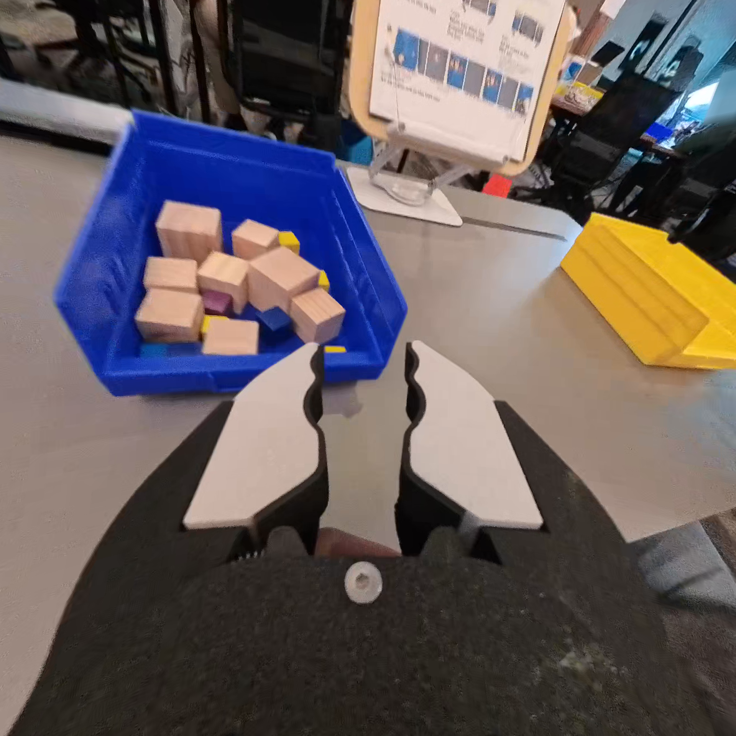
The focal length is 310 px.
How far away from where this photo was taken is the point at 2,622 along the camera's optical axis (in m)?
0.157

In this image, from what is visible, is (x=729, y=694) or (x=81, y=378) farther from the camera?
(x=729, y=694)

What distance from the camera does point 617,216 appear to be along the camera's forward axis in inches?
131.41

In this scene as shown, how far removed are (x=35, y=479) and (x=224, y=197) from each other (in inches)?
13.58

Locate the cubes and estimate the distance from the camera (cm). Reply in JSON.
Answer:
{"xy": [239, 278], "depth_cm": 29.4}

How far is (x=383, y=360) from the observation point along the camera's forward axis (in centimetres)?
27.1

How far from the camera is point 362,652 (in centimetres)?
4.2

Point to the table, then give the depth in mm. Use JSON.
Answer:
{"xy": [478, 318], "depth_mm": 437}

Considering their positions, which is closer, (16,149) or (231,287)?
(231,287)

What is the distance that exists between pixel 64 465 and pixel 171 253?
208 millimetres

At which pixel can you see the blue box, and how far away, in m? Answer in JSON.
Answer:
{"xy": [223, 376], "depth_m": 0.227}

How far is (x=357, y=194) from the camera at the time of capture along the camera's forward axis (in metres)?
0.561

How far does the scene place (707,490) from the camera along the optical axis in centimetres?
35.5

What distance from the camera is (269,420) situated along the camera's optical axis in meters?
0.085

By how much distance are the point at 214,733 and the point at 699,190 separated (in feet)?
14.136

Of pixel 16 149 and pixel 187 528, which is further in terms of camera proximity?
pixel 16 149

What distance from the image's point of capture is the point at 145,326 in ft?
0.797

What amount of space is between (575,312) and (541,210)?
0.455 meters

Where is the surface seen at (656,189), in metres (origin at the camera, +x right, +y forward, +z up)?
(2.715, 2.907, 1.680)

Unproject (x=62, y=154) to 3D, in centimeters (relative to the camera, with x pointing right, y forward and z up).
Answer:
(-39.5, 39.8, 27.6)
